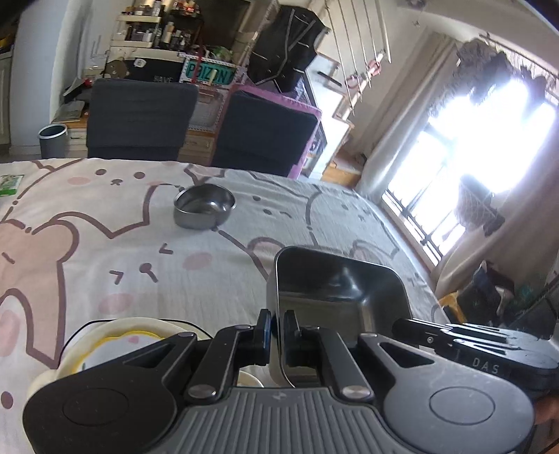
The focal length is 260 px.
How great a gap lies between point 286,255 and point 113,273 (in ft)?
0.854

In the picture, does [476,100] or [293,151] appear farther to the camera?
[476,100]

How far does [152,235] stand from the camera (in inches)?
15.11

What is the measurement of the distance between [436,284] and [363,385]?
8.302 feet

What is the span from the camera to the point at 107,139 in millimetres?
700

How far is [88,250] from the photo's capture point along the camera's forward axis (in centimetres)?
31.2

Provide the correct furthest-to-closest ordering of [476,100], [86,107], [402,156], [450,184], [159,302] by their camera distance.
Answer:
[402,156] > [450,184] > [86,107] > [476,100] > [159,302]

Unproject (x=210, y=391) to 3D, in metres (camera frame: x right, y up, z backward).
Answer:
(-0.017, -0.034, -0.058)

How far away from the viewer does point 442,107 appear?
1.526m

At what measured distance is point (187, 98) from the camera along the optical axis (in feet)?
2.435

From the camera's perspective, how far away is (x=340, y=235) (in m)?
0.599

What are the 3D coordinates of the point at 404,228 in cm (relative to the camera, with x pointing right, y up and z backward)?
(136.2, 29.4, -258.8)

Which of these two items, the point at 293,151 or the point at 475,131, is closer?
the point at 293,151

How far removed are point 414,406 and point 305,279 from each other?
0.548 feet

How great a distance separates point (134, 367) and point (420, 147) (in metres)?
3.218

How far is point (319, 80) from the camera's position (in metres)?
1.776

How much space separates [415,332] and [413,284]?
0.470 metres

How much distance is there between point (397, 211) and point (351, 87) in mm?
1483

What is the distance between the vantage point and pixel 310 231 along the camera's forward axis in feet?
1.838

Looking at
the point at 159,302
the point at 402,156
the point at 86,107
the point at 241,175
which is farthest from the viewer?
the point at 402,156

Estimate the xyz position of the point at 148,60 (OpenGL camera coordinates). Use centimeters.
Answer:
(-92.8, 139.6, -129.9)

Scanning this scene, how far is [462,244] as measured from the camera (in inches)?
74.07
